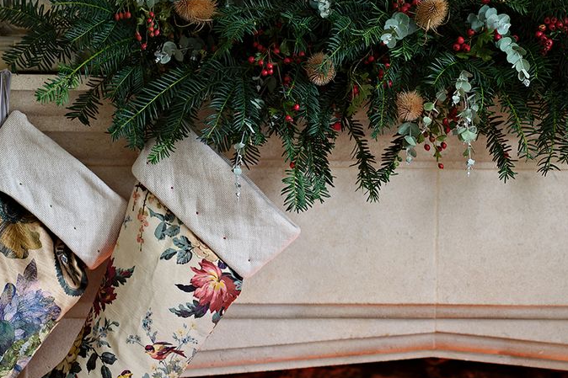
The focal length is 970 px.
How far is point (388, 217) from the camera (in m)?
1.363
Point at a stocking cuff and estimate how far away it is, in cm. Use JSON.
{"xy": [218, 205], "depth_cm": 126.2}
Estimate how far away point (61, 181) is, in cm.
128.3
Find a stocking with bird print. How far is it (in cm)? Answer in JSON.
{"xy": [165, 283], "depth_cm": 124.6}
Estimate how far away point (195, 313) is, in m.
1.255
